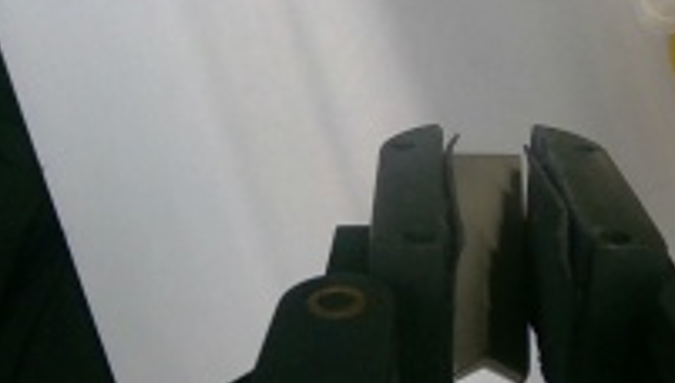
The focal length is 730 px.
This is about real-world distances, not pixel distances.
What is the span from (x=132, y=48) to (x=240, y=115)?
70 mm

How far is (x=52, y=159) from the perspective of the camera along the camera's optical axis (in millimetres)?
417

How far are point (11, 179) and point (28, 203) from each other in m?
0.018

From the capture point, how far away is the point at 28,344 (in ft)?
1.653

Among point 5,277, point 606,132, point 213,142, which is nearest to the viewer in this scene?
point 606,132

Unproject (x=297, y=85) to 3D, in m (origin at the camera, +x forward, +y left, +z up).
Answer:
(0.402, 0.021, 0.058)

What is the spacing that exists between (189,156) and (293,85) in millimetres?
68

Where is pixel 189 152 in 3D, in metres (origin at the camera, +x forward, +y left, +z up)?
(0.408, 0.079, 0.021)

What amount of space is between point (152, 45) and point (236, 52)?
0.046 meters

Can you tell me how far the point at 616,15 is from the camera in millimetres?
380

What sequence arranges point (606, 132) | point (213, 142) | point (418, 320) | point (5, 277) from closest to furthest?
point (418, 320), point (606, 132), point (213, 142), point (5, 277)

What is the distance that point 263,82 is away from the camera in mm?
404

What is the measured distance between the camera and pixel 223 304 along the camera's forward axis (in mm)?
406

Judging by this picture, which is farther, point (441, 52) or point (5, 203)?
point (5, 203)

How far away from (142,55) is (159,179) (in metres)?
0.069

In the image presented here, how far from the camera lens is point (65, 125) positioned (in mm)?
416

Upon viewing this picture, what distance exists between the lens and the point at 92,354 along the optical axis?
1.656 feet

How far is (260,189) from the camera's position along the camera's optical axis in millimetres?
404

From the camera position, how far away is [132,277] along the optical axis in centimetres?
41.1

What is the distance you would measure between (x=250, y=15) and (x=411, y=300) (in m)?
0.346

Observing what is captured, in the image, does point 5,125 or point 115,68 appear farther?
point 5,125

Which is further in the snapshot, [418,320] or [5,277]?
[5,277]

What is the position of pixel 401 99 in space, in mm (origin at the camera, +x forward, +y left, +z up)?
(395, -35, 50)
